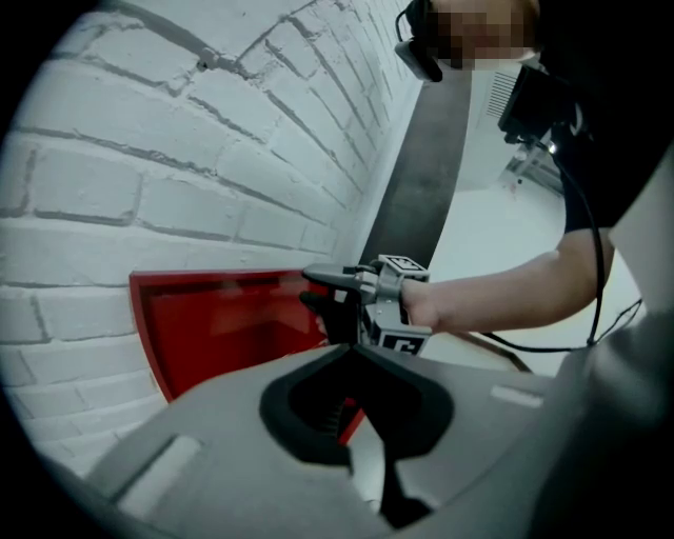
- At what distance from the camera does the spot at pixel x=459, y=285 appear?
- roughly 0.162m
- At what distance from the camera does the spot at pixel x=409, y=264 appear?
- roughly 0.238m
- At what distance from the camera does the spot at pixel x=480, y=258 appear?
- roughly 2.236m
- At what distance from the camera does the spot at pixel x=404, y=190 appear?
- roughly 0.427m
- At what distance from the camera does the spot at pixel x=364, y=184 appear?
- roughly 0.401m
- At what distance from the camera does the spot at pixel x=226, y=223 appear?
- roughly 0.167m
